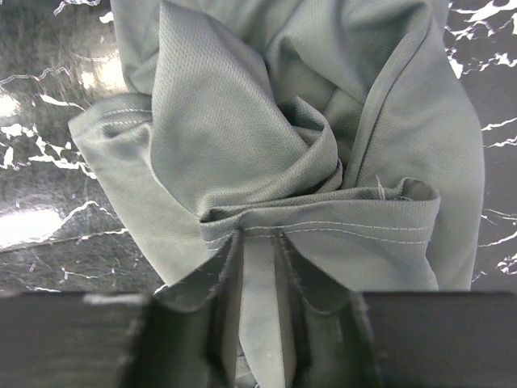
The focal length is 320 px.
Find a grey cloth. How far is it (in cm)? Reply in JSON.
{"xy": [317, 120], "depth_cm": 15.0}
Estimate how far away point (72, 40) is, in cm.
21.0
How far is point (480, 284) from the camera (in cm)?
22.0
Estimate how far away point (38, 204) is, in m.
0.235
